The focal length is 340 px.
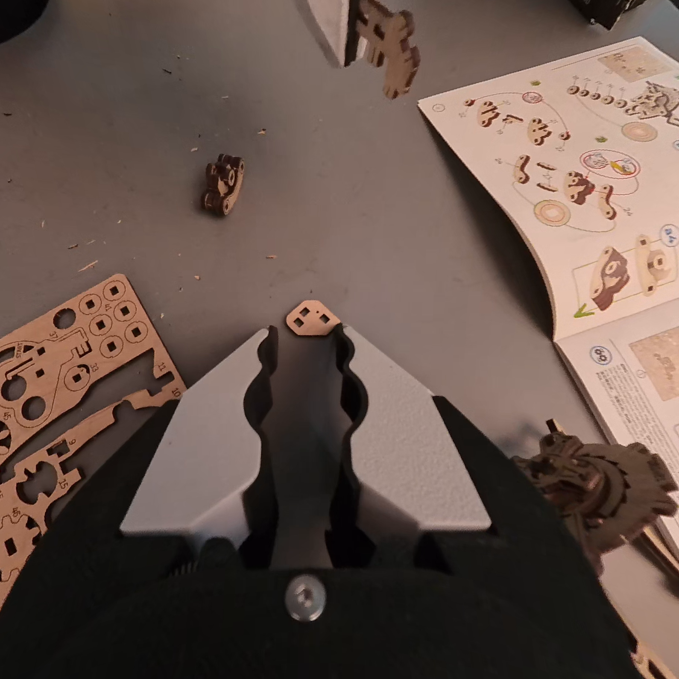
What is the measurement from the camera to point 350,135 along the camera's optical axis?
0.637 feet

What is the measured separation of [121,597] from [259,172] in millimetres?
185

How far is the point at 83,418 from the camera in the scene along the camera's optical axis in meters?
0.136

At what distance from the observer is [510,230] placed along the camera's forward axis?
0.593 ft

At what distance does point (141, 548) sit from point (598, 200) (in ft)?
0.695

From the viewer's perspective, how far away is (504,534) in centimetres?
6.3

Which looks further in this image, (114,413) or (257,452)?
(114,413)

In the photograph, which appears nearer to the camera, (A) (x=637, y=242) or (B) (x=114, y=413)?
(B) (x=114, y=413)

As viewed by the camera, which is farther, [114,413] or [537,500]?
[114,413]

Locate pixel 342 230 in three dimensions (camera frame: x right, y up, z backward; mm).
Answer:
(-1, 54, -175)

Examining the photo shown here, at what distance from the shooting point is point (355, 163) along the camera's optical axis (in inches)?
7.41

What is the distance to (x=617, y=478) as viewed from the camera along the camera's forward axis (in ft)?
0.337

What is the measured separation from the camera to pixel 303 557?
12.7 centimetres

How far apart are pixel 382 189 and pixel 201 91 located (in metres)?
0.120

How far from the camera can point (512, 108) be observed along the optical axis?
200 millimetres

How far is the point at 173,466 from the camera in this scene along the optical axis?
7.1 centimetres

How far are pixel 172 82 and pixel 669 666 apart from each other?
1.135ft

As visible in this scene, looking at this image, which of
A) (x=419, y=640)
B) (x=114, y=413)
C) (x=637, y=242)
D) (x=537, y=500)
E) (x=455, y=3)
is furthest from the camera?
(x=455, y=3)

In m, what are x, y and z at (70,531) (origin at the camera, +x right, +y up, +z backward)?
(-0.050, -0.035, -0.057)

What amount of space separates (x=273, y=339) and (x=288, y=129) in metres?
0.130

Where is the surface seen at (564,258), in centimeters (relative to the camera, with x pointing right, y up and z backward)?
(9.4, 3.4, -15.8)

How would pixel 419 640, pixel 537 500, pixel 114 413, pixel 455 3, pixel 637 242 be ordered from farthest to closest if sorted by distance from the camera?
1. pixel 455 3
2. pixel 637 242
3. pixel 114 413
4. pixel 537 500
5. pixel 419 640

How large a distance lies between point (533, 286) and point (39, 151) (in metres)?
0.265
